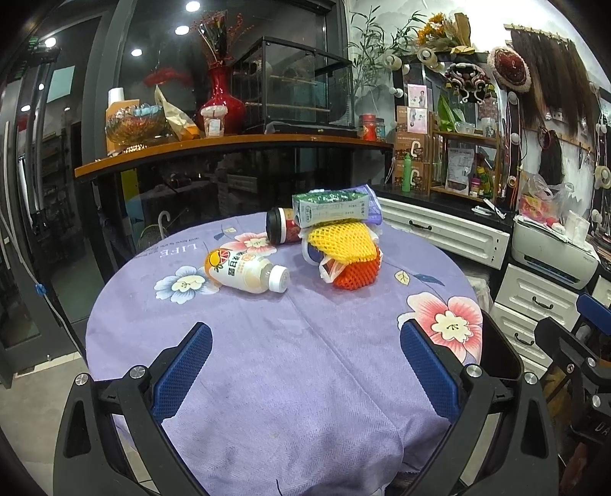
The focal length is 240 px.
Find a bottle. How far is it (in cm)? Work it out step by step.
Location: (243, 271)
Opposite edges: (242, 290), (252, 253)
Apparent size = √((252 − 242)² + (290 − 253)²) = 38 px
True size ≈ 5.8 cm
Distance = focal length × true size ÷ apparent size = 240 × 5.8 ÷ 38 = 36.6 cm
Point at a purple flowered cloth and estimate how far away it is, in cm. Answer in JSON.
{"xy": [308, 395], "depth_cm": 20.2}
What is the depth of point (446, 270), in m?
0.416
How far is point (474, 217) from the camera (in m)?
0.730
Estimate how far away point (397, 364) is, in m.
0.229
